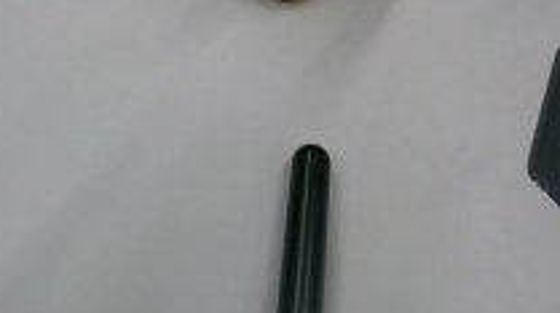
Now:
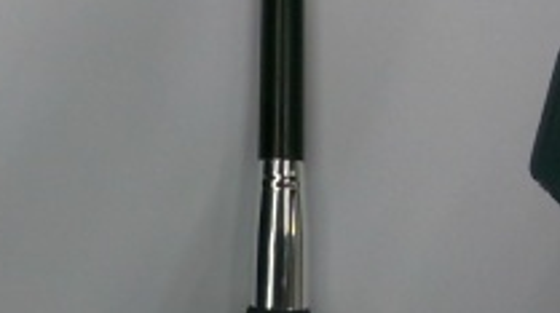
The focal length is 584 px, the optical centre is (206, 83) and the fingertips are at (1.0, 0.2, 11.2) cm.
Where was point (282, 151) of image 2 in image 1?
out of view
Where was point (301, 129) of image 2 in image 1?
[321, 304]
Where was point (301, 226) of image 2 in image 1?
out of view
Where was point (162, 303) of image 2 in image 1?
out of view
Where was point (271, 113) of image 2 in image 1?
[292, 282]
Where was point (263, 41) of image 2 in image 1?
[289, 215]
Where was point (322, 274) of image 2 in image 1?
out of view
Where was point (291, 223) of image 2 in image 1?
out of view
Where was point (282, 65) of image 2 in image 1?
[306, 237]
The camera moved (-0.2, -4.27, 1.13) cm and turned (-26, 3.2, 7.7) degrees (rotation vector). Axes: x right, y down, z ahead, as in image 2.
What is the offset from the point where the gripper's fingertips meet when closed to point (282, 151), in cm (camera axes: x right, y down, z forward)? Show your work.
Same point in image 1: out of view, so can't triangulate
Estimated depth ≈ 20.7 cm
Right of the camera = (x − centre x) × depth ÷ focal length = (282 − 206) × 20.7 ÷ 584 = 2.7 cm
Down from the camera = (y − centre y) × depth ÷ focal length = (151 − 83) × 20.7 ÷ 584 = 2.4 cm
From the fingertips = (right, down, depth) − fingertips = (2.7, 2.4, 20.7) − (1.0, 0.2, 11.2) = (1.7, 2.2, 9.5) cm
If I closed now, would that point be between the fingertips? no
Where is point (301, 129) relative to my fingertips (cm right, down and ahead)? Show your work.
Same point in image 1: (321, 304)
Lens distortion: small
Without the rotation = (321, 304) rotated by (26, -3.2, -7.7) degrees = (291, 15)
Disparity in y = 15 − 129 = -114 px
Pixels from centre = 15 − 83 = -68 px
Depth = (focal length × move down − pixels from centre × move ahead) ÷ disparity = (584 × (-4.27) − (-68) × 1.13) ÷ (-114) = (-2493.68 − (-76.84)) ÷ (-114) = -2416.84 ÷ (-114) = 21.2 cm
Right of the camera = (x − centre x) × depth ÷ focal length = (301 − 206) × 21.2 ÷ 584 = 3.4 cm
Down from the camera = (y − centre y) × depth ÷ focal length = (129 − 83) × 21.2 ÷ 584 = 1.7 cm
From the fingertips = (right, down, depth) − fingertips = (3.4, 1.7, 21.2) − (1.0, 0.2, 11.2) = (2.4, 1.5, 10.0) cm
If I closed now, would that point be between the fingertips? no
